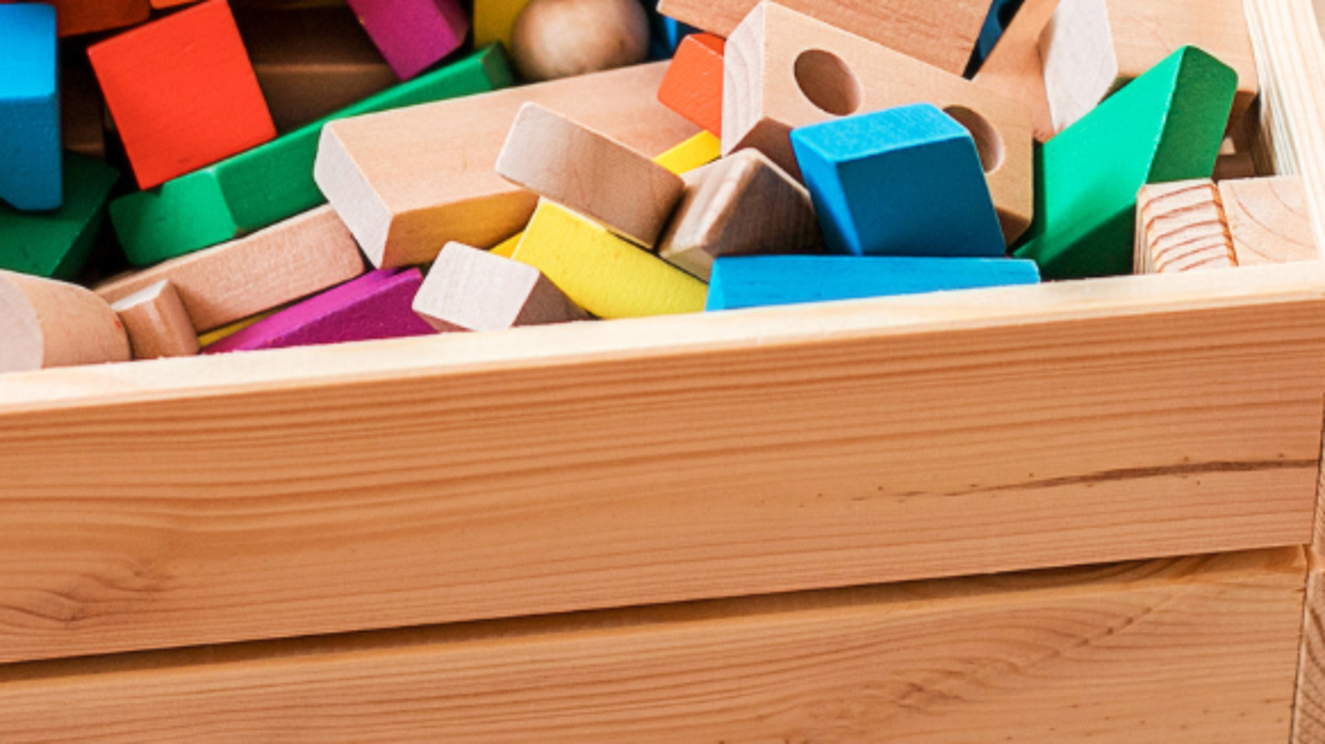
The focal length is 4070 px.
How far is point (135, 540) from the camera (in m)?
0.738
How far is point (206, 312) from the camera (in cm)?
80.4
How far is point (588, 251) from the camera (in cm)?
77.3
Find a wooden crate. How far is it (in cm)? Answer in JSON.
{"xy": [538, 476], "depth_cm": 73.7}
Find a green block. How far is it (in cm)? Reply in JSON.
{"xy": [276, 169], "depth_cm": 82.1}
